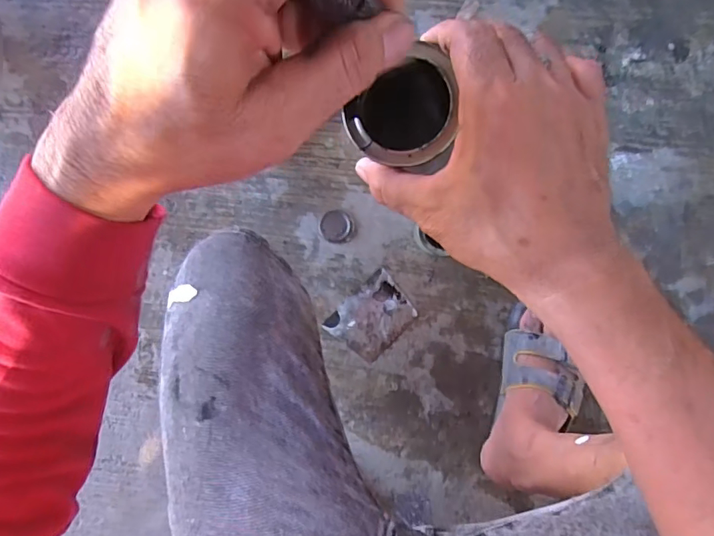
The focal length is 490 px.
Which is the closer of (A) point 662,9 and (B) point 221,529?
(B) point 221,529

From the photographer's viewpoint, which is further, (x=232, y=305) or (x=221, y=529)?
(x=232, y=305)

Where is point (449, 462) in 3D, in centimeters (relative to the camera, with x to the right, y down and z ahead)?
(13.1, 27.8, 70.7)

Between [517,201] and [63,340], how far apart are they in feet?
0.680

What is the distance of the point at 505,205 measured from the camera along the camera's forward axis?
22.7 cm

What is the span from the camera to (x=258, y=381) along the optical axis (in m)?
0.458

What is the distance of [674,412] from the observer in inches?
8.31

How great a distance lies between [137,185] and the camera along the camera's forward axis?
17.7cm

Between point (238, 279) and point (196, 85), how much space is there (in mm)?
359

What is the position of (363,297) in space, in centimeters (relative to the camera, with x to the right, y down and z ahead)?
(0.8, 4.3, 71.2)

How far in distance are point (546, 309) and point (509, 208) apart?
0.050 meters

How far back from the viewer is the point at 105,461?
739mm

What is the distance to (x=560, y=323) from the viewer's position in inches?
9.06

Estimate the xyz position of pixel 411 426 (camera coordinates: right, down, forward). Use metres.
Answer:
(0.077, 0.227, 0.711)

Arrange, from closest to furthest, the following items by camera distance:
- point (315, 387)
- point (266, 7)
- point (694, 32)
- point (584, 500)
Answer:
point (266, 7), point (584, 500), point (315, 387), point (694, 32)

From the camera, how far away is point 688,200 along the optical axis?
0.682m

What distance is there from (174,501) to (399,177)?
373mm

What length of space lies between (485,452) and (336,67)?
595mm

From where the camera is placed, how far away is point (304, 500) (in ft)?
1.380

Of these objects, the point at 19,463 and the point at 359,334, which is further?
the point at 359,334

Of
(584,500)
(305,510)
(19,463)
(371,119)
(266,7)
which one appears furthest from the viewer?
(305,510)

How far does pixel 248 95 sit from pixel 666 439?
8.64 inches

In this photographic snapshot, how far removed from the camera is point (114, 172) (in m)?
0.172
